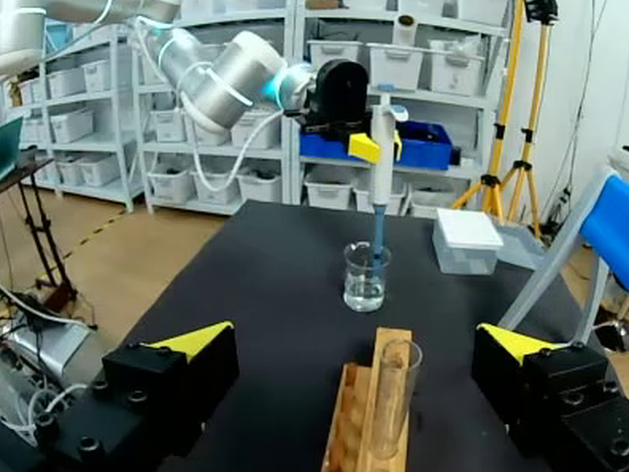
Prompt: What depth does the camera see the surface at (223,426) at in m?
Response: 0.31 m

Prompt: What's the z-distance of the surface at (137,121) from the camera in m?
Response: 2.08 m

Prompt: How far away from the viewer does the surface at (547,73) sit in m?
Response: 1.71 m

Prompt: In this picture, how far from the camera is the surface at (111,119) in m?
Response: 2.63 m

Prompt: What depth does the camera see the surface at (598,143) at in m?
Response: 1.81 m

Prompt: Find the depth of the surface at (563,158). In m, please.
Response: 1.95 m

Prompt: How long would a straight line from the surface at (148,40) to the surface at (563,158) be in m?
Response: 2.61 m

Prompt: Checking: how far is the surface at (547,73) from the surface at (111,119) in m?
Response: 3.68 m

